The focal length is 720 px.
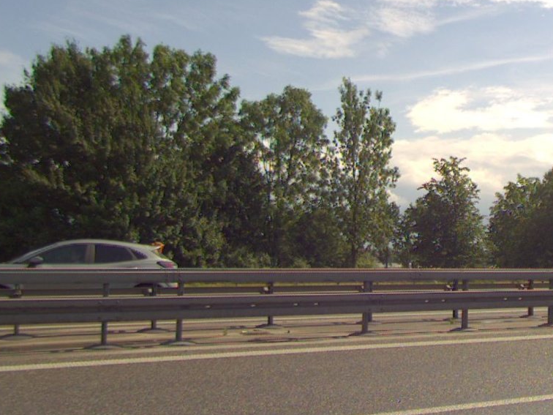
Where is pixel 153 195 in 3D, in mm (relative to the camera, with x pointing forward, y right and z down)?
(33089, -5189, -460)

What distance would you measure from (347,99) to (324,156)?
11.1ft

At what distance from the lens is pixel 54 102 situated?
113 feet

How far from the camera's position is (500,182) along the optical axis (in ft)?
194

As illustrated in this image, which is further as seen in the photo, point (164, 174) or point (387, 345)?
point (164, 174)

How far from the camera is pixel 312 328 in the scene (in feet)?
39.5

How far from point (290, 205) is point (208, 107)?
683cm

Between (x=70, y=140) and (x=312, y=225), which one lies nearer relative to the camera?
(x=70, y=140)

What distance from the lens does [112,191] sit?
109 ft

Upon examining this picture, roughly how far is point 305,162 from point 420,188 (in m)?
14.5

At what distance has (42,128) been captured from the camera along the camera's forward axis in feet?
122

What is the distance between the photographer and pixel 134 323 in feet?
40.5

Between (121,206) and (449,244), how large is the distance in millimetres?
28105

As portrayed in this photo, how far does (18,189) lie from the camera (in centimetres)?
3451

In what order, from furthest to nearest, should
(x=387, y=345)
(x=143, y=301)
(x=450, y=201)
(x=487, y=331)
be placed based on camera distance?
1. (x=450, y=201)
2. (x=487, y=331)
3. (x=143, y=301)
4. (x=387, y=345)

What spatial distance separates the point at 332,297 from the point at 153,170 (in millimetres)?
23254

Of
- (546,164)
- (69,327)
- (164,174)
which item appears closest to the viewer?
(69,327)

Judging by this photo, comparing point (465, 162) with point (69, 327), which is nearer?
point (69, 327)

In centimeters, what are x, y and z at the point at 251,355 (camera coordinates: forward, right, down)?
(898, -29, 174)

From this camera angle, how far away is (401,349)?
9.39 metres

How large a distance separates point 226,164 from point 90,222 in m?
8.03

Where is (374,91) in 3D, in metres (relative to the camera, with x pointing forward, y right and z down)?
(40.87, 5.60, -6.30)

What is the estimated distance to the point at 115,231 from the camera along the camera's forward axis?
112ft
